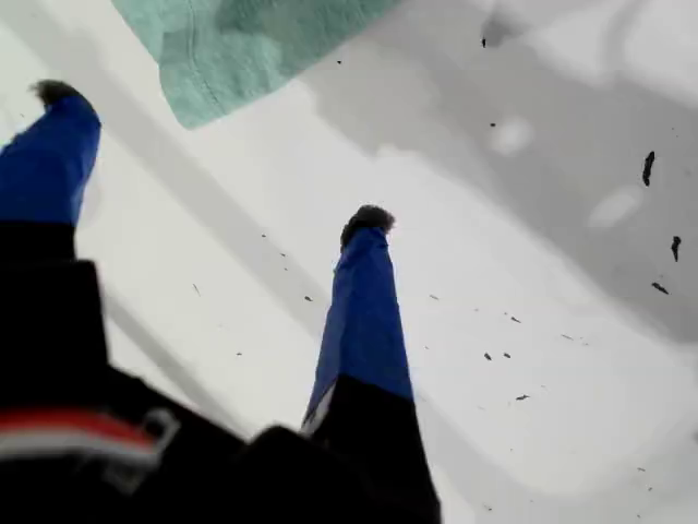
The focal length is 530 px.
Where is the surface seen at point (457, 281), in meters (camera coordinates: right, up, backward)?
(0.046, -0.008, -0.218)

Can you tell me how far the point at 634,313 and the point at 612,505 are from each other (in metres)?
0.113

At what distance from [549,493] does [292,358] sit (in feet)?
0.485

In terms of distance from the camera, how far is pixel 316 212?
0.773ft

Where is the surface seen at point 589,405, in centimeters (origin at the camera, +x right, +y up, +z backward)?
(9.9, -5.8, -21.8)

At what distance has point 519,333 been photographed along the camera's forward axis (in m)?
0.216

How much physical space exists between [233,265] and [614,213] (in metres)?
0.186

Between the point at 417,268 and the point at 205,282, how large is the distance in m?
0.139

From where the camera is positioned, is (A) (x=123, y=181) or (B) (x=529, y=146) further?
(A) (x=123, y=181)

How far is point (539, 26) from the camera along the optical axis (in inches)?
6.08

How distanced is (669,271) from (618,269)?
1.4 cm

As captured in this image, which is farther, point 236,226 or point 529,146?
point 236,226

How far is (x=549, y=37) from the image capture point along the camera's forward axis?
0.508 feet

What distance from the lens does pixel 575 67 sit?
0.155 meters

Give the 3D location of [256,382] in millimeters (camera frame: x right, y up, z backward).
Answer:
(-57, -77, -342)

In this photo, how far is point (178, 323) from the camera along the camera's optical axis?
1.138 ft

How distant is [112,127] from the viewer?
0.881 ft

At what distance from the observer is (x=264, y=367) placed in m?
0.328

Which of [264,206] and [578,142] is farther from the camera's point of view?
[264,206]

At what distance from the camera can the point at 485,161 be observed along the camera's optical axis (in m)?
0.185

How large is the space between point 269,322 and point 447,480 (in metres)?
0.130
